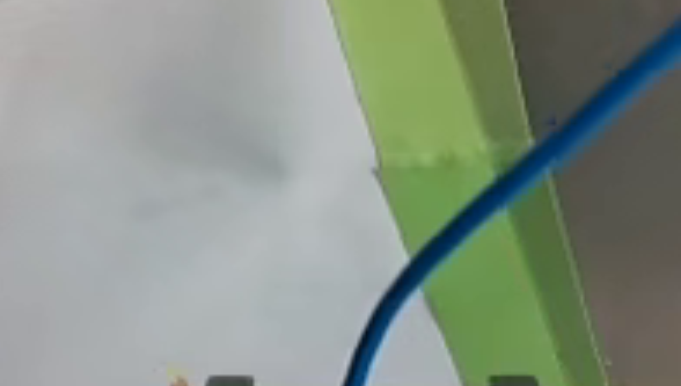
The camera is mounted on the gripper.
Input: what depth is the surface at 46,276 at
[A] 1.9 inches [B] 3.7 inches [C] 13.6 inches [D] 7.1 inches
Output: C
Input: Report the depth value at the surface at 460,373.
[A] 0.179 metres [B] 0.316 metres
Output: B
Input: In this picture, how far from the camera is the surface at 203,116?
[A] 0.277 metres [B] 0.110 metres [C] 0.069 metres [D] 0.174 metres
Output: A
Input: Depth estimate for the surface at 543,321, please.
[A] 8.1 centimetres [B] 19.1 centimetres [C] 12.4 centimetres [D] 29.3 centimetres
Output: D
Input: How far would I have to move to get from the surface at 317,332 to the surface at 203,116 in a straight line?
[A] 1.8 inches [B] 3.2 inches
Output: B
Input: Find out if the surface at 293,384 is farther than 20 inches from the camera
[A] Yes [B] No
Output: B
